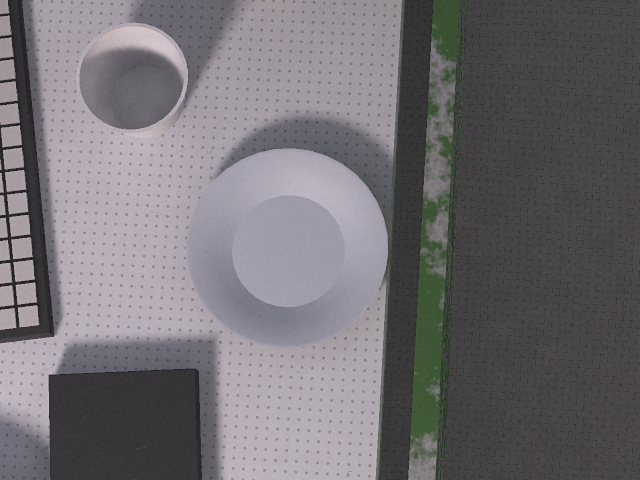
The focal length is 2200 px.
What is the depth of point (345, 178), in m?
1.805
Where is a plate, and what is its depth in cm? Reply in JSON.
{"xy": [287, 248], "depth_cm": 181.4}
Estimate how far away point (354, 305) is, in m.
1.789
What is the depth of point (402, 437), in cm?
247.6
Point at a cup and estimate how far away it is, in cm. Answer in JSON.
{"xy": [133, 80], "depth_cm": 184.4}
